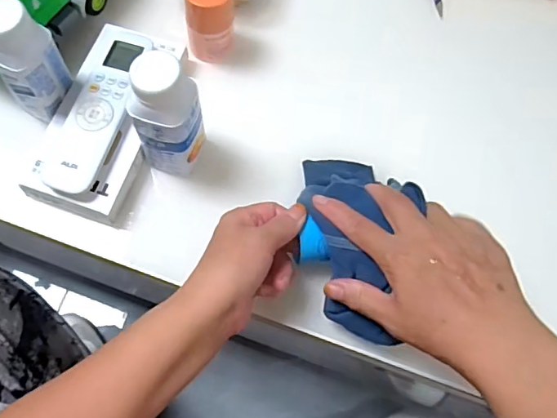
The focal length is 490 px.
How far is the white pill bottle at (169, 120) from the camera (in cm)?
41.1
